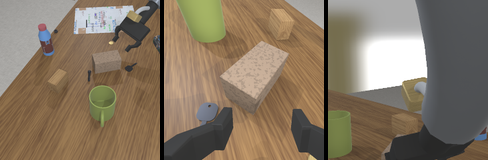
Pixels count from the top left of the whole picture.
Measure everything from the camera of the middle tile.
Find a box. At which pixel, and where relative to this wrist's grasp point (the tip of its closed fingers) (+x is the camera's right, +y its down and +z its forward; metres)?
(253, 76), offset (-0.005, -0.043, 0.030)

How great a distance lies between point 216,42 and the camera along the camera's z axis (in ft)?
0.873

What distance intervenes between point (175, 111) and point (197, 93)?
0.035 meters

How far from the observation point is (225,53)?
241mm

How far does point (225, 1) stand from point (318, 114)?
483 millimetres

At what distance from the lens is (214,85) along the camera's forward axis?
0.194 m

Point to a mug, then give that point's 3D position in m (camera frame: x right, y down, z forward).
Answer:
(203, 19), at (-0.075, -0.119, 0.223)

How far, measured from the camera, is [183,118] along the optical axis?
16.2 centimetres

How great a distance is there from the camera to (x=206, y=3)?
0.673 feet

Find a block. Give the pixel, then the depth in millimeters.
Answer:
(280, 24), 239 millimeters

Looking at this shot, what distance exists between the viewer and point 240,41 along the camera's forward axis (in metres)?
0.270

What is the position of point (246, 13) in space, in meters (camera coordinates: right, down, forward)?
(0.013, -0.230, 0.366)

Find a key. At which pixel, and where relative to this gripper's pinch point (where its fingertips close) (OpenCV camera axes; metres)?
(207, 112), offset (-0.069, 0.008, 0.059)

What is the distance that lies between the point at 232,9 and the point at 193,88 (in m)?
0.321

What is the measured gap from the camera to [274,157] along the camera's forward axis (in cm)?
12.7

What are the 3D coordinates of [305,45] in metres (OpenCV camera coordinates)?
(0.170, -0.094, 0.262)

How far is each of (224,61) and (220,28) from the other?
0.280ft

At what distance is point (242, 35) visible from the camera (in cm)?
28.5
